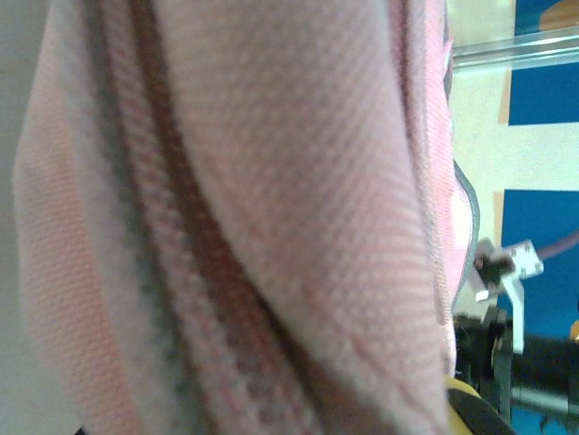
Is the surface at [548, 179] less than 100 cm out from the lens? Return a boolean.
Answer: True
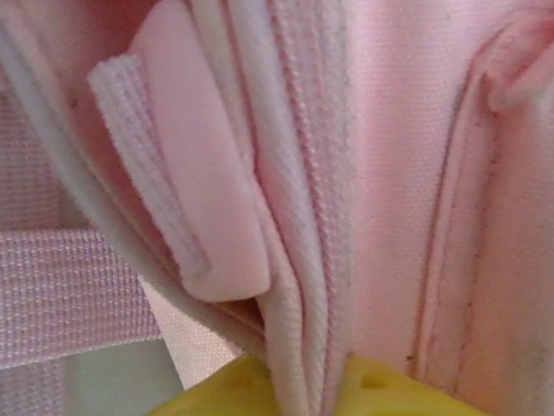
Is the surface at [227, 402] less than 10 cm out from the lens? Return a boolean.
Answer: True
